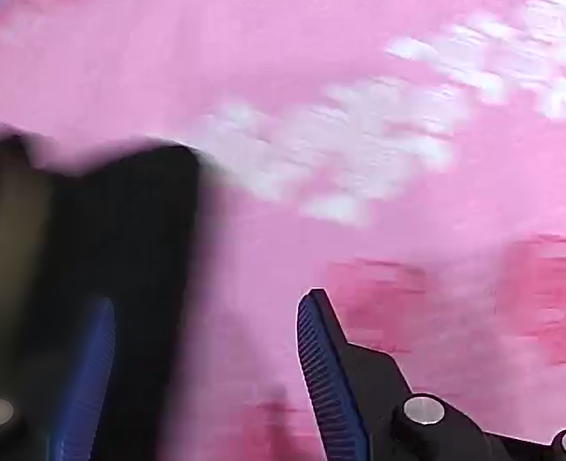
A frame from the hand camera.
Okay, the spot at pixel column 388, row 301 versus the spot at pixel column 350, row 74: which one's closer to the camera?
The spot at pixel column 388, row 301, it seems.
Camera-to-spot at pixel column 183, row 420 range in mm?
I'd say 168 millimetres.
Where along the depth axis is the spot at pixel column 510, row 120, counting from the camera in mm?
Close to 177 millimetres.
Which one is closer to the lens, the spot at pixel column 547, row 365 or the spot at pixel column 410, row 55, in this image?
Closer: the spot at pixel column 547, row 365
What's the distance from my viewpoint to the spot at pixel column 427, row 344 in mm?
The spot at pixel column 427, row 344 sits about 154 millimetres away.
